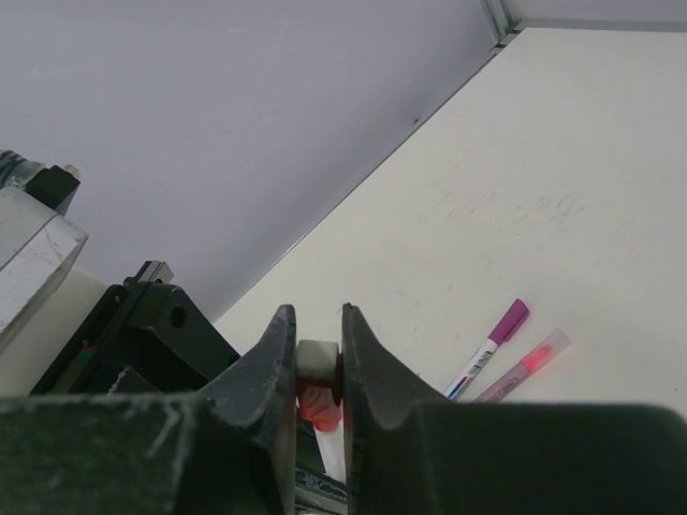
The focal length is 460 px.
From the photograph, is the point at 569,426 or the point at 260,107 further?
the point at 260,107

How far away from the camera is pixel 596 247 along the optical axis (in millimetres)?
378

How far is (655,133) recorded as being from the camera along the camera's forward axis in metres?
0.411

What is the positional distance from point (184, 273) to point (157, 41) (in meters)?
0.317

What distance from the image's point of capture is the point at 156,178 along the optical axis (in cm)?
60.5

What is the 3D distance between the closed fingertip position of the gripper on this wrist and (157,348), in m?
0.060

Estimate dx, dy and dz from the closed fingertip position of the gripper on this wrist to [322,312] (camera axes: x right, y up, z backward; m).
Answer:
(-0.017, -0.042, -0.367)

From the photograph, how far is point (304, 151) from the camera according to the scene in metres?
0.680

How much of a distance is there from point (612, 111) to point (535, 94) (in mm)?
98

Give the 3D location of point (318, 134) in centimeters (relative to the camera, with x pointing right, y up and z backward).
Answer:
(-3.8, 17.9, -67.6)

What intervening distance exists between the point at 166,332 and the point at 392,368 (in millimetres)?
96

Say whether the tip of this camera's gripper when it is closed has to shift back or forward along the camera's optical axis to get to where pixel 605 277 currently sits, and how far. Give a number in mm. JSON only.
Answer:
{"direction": "forward", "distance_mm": 211}

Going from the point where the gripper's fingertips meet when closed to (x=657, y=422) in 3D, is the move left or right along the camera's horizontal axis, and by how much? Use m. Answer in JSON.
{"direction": "right", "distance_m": 0.030}

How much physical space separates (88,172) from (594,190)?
56.2cm

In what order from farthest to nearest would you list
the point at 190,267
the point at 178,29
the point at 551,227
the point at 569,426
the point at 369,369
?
the point at 190,267, the point at 178,29, the point at 551,227, the point at 369,369, the point at 569,426

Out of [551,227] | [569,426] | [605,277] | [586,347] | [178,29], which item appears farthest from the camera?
[178,29]

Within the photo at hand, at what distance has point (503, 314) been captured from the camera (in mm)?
389

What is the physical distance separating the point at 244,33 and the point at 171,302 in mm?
507

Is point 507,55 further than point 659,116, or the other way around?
point 507,55

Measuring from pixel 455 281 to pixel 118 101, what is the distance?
44.3 centimetres

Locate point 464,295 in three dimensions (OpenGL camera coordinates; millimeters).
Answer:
(108, -34, -423)

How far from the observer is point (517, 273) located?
404mm

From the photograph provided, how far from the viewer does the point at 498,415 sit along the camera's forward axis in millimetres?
34

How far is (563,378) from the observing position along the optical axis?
333 millimetres

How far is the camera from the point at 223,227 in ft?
2.230

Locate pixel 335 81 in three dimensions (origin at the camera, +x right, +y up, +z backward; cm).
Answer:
(-1.2, 24.8, -65.1)

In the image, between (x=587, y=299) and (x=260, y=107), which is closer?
(x=587, y=299)
